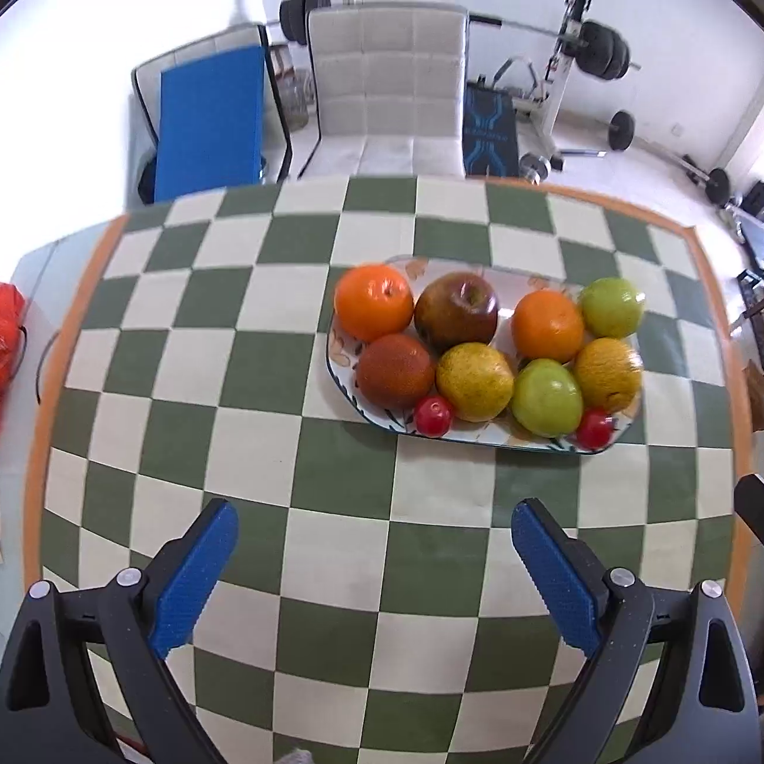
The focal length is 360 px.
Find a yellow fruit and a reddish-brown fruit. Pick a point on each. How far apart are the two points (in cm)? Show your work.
Yellow fruit: pixel (475, 382), depth ≈ 22.9 cm
Reddish-brown fruit: pixel (395, 371), depth ≈ 23.8 cm
Gap across the image ≈ 5.2 cm
Depth gap = 23.8 − 22.9 = 0.9 cm
Total distance = √(gap across the image² + depth gap²) = √(5.2² + 0.9²) = 5.3 cm
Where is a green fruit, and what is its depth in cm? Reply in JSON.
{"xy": [612, 306], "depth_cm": 23.6}
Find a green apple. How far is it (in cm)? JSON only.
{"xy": [547, 397], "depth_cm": 23.2}
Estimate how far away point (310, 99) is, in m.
1.428
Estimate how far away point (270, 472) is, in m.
0.281
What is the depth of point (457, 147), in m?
0.784
